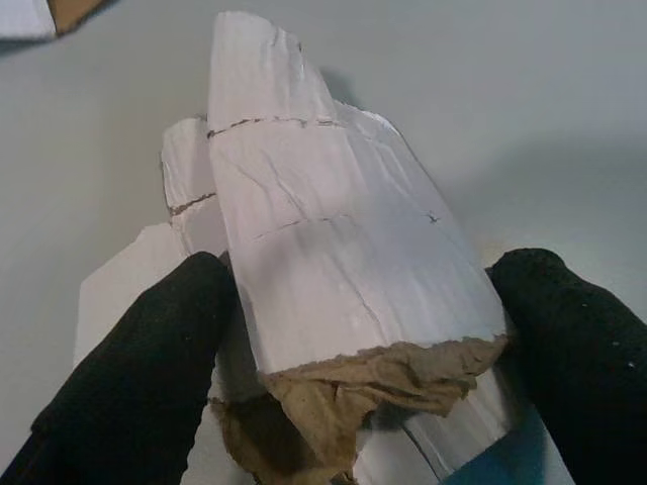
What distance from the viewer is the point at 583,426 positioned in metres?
0.06

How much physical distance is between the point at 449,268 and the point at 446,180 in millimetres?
46

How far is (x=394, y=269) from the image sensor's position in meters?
0.08

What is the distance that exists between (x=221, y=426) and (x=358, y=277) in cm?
4.7

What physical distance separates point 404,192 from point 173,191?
0.234ft

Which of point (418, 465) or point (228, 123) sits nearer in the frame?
point (418, 465)

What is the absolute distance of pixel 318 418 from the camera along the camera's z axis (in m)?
0.07

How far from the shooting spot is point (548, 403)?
0.07m

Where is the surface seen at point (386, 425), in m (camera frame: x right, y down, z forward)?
(0.011, 0.033, 0.074)

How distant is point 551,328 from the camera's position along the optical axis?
7.2 cm

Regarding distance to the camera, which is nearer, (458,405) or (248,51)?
(458,405)

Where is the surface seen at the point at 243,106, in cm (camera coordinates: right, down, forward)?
(-2.2, -3.5, 10.8)

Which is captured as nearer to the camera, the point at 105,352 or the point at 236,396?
the point at 105,352

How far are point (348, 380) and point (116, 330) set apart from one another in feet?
0.13

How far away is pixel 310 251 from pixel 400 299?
20 millimetres

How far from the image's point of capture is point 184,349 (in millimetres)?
70

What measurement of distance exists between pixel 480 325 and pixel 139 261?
91 mm

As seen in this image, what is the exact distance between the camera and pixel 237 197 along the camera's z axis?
0.321ft

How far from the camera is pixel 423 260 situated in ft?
0.27

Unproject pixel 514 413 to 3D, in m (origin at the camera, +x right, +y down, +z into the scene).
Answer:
(0.037, 0.034, 0.081)

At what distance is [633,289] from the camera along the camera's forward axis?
104 millimetres
